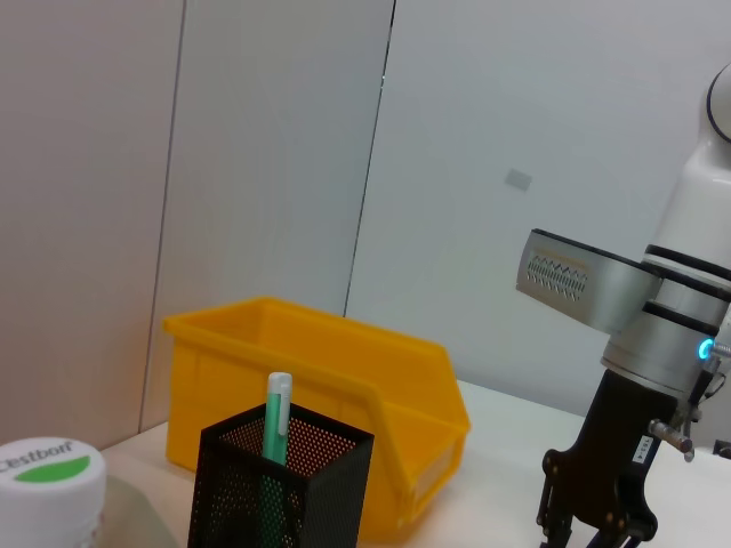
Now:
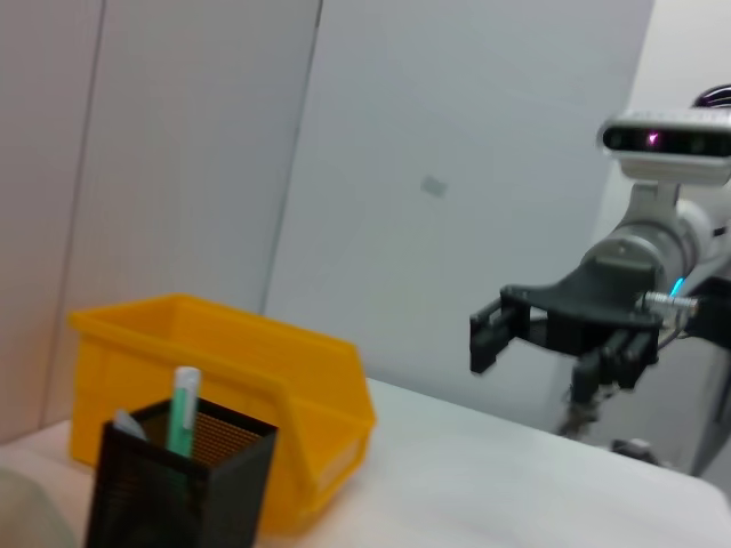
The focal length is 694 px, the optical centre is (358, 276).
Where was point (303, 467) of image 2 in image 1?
[399, 474]
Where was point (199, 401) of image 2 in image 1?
[292, 406]
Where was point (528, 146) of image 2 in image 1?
[623, 133]
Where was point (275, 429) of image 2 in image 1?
[371, 437]
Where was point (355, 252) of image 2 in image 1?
[440, 251]
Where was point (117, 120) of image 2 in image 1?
[203, 127]
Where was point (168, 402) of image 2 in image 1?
[263, 408]
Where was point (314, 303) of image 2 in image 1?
[399, 304]
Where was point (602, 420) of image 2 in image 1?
[700, 420]
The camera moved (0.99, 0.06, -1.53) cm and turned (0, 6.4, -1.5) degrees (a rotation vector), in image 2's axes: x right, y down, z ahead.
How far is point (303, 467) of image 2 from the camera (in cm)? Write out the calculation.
In image 1: (399, 474)
Lens distortion: small
Corrected for the turn = (399, 474) rotated by (0, -6.4, 1.5) degrees = (316, 474)
Disparity in x = 316 - 303 = 13 px
Pixels from centre = 316 - 358 = -42 px
Depth = (focal length * move right - pixels from centre * move ahead) / disparity = (694 * 0.99 - (-42) * (-1.53)) / 13 = (687.06 - 64.26) / 13 = 622.8 / 13 = 47.9 cm
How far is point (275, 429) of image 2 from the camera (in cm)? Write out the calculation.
In image 1: (371, 437)
Lens distortion: small
Corrected for the turn = (371, 437) rotated by (0, -6.4, 1.5) degrees = (289, 437)
Disparity in x = 289 - 275 = 14 px
Pixels from centre = 289 - 358 = -69 px
Depth = (focal length * move right - pixels from centre * move ahead) / disparity = (694 * 0.99 - (-69) * (-1.53)) / 14 = (687.06 - 105.57) / 14 = 581.49 / 14 = 41.5 cm
